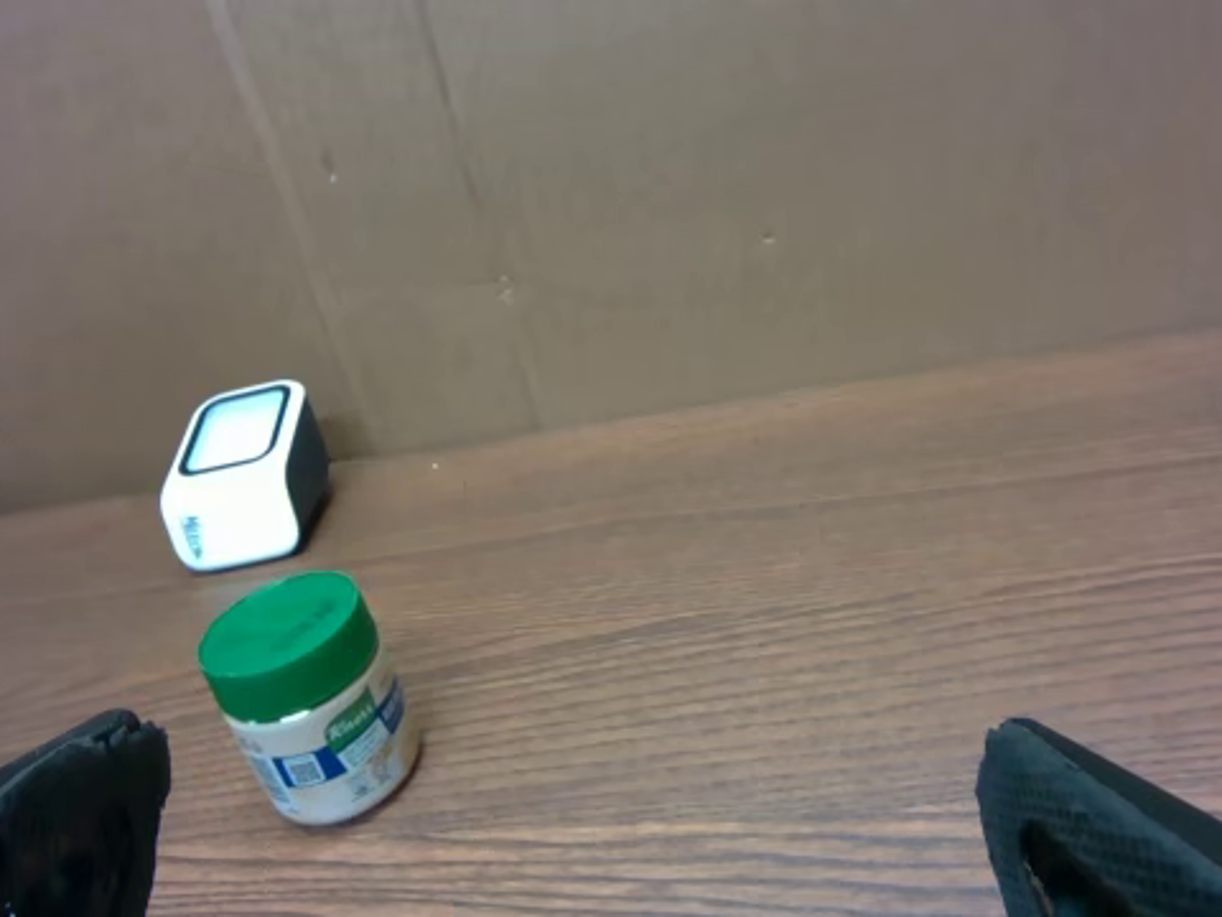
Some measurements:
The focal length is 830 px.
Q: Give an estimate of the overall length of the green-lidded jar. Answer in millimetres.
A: approx. 99 mm
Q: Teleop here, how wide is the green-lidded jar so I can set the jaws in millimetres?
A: approx. 62 mm
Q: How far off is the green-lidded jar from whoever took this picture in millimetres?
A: approx. 302 mm
